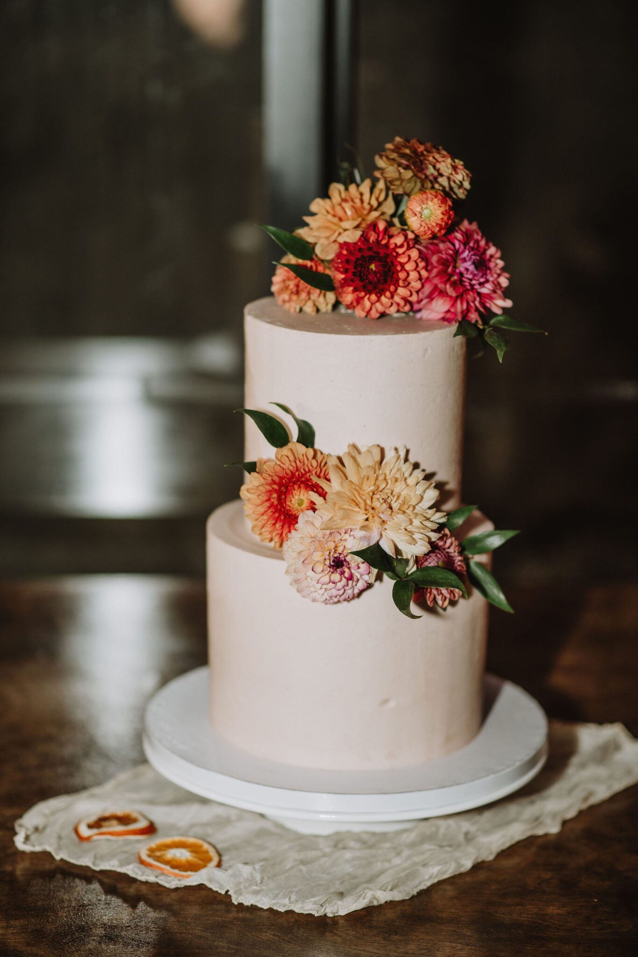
Is the gap between the camera and the two-tier wedding cake at (360, 482) smaller than 300 cm?
[A] Yes
[B] No
Answer:
[A]
From the camera, how far is the bottom tier of cake at (335, 663)?
[A] 338 cm
[B] 122 cm
[C] 203 cm
Answer:
[B]
Camera distance of the white round plate at (344, 790)?
[A] 193 cm
[B] 120 cm
Answer:
[B]
What is the direct line distance between the dried orange slice at (179, 855) and the point at (265, 347)?
[A] 19 cm
[B] 36 cm
[C] 70 cm
[D] 9 cm
Answer:
[B]
Tell me the distance from the viewpoint to the dried orange slice at (179, 855).
[A] 62 cm
[B] 121 cm
Answer:
[B]
